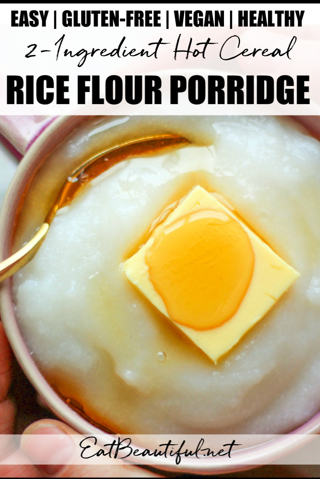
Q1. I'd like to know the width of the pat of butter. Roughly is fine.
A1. 4 cm

